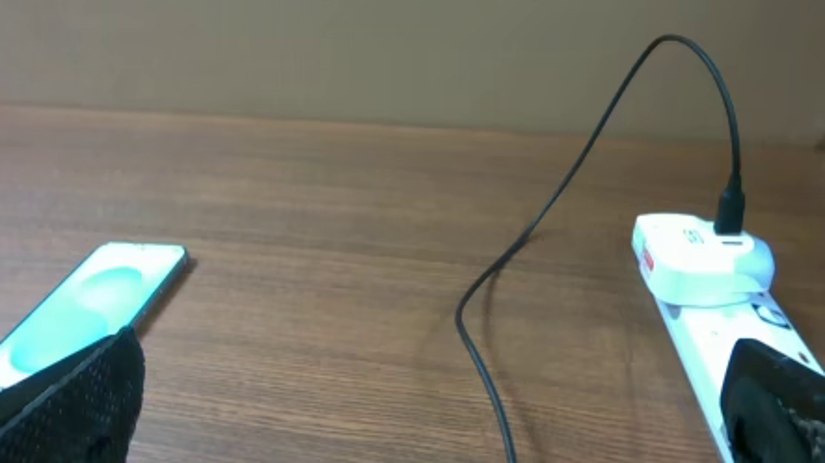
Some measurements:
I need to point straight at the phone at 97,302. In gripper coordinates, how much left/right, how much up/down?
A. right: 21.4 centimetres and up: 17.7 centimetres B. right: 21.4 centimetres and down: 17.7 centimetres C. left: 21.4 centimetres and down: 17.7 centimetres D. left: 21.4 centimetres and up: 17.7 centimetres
C. left: 21.4 centimetres and down: 17.7 centimetres
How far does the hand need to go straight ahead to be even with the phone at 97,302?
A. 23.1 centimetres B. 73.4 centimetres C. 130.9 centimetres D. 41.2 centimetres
A. 23.1 centimetres
